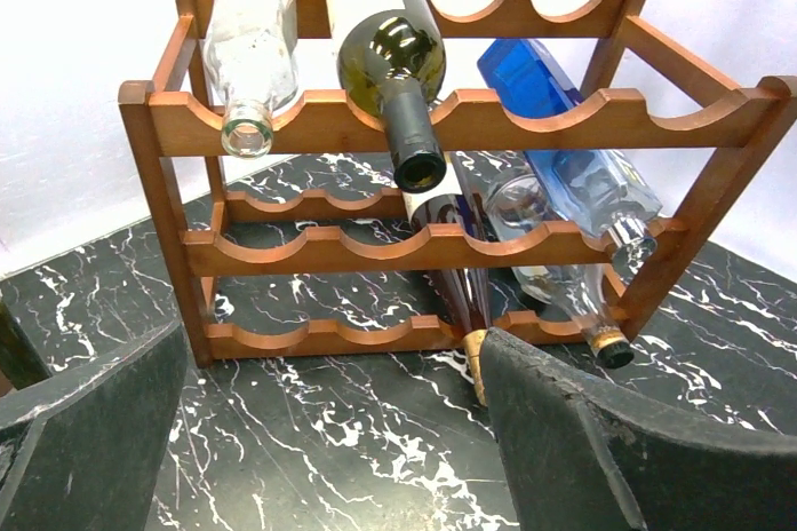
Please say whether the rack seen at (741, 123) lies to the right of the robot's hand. yes
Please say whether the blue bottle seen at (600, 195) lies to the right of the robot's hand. yes
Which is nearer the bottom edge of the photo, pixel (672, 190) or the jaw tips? the jaw tips
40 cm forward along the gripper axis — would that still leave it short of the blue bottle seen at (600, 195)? no
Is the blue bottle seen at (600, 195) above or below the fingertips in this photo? above
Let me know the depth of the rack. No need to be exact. 33 cm
